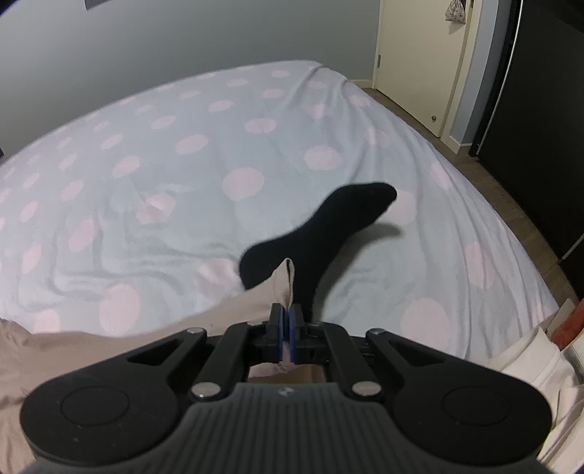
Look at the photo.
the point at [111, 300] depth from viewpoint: 29.5 cm
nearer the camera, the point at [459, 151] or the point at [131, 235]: the point at [131, 235]
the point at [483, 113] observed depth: 99.5 cm
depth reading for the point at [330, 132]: 49.2 cm
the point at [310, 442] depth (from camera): 4.1 cm
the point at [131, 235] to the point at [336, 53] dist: 161.3 cm
